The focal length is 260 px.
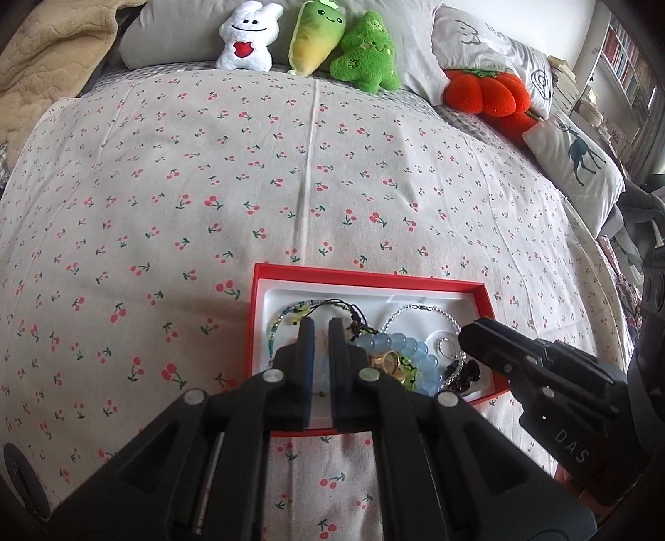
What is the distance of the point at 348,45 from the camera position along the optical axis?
1.265 feet

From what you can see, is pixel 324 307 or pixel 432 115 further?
pixel 432 115

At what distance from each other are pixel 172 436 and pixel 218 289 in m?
0.132

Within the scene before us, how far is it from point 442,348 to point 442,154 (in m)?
0.301

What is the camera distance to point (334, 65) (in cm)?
41.1

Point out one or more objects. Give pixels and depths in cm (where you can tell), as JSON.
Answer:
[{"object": "deer-print cushion", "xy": [577, 162]}, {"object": "dark charm", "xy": [465, 373], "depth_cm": 14.1}, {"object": "red box", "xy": [370, 280], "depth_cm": 15.9}, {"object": "orange plush pumpkin", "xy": [484, 93], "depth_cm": 50.3}, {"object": "blue bead bracelet", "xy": [399, 346]}]

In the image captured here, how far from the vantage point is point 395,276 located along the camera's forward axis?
16.0cm

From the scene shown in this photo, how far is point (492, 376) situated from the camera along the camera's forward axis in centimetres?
14.7

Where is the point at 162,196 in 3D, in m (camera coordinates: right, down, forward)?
(-0.151, -0.062, 0.204)

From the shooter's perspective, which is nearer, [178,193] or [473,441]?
[473,441]

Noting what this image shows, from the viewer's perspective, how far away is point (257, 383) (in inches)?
2.90

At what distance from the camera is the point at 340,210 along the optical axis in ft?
0.783

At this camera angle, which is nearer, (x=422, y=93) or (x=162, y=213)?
(x=162, y=213)

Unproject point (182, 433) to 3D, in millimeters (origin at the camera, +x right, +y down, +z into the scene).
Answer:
(-37, 46, 50)

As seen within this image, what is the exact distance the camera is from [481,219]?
31.6 centimetres

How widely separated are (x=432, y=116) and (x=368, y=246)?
1.475 feet

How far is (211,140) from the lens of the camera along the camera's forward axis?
0.258m

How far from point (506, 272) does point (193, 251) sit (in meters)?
0.344
